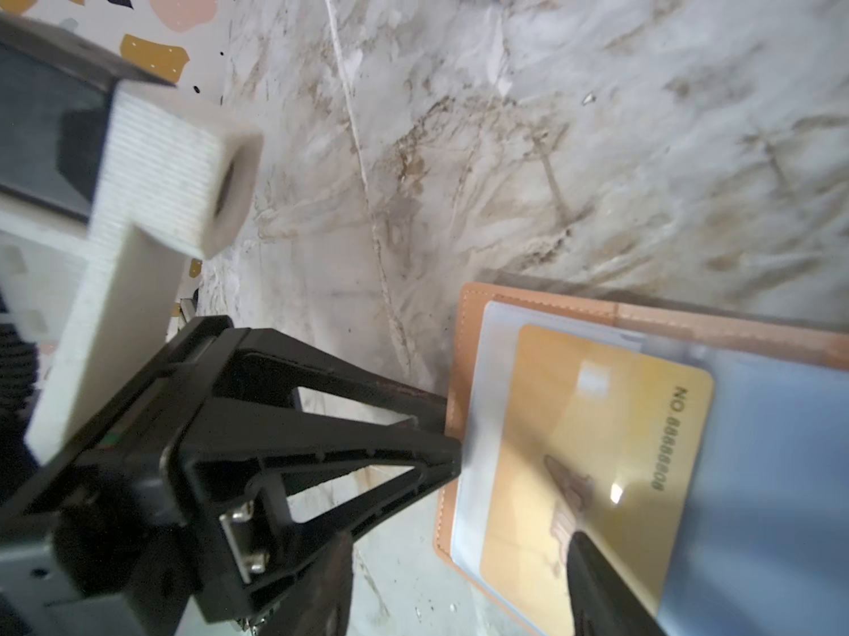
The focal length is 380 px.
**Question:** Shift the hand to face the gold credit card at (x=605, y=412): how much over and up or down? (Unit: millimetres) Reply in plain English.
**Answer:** 40 millimetres right and 23 millimetres up, roughly.

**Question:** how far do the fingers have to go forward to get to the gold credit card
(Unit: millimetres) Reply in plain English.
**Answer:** About 25 millimetres.

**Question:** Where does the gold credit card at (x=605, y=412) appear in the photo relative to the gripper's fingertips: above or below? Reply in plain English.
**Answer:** The gold credit card at (x=605, y=412) appears above the gripper's fingertips in the photo.

